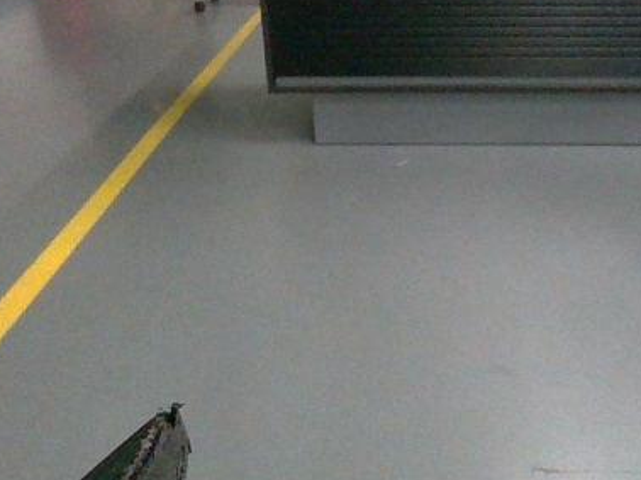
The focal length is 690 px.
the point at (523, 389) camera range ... 92 cm
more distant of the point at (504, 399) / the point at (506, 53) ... the point at (506, 53)
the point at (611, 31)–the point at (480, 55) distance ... 28 cm
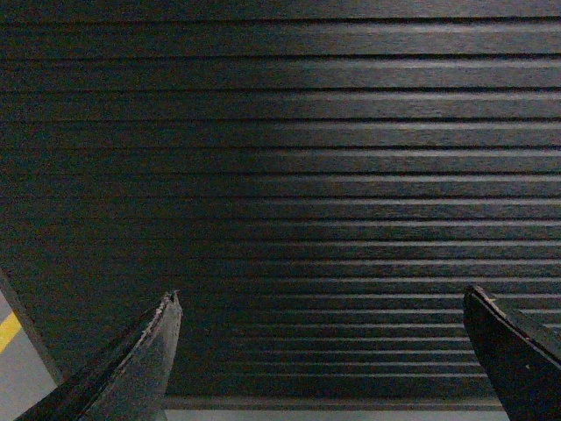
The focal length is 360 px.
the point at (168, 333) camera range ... 8 cm
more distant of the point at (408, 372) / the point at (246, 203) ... the point at (408, 372)
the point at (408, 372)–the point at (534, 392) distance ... 39 cm
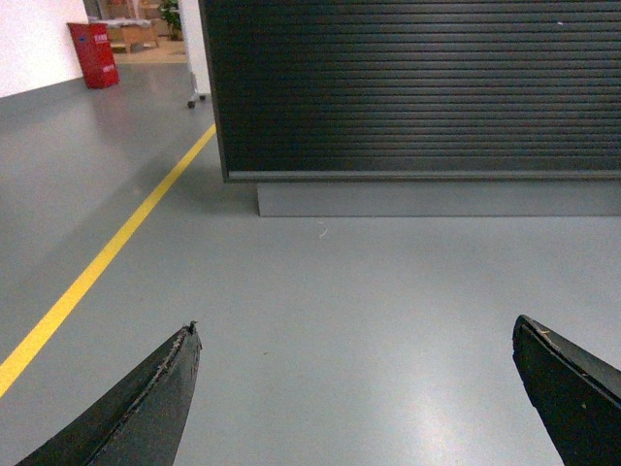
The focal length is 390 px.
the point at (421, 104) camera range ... 113 cm
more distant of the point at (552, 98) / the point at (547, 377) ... the point at (552, 98)
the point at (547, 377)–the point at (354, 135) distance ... 112 cm
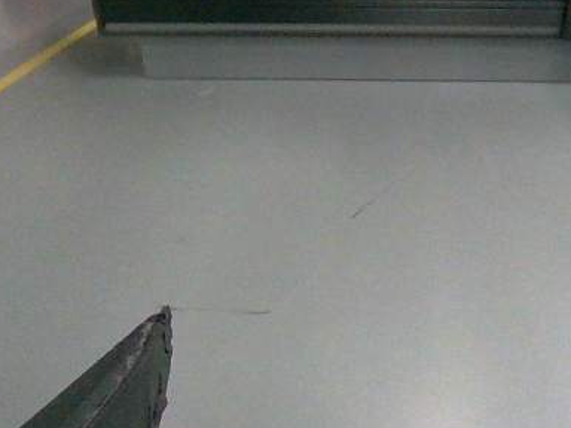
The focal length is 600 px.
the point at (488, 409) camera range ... 78 cm
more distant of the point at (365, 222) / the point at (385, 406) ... the point at (365, 222)
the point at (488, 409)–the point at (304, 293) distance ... 36 cm
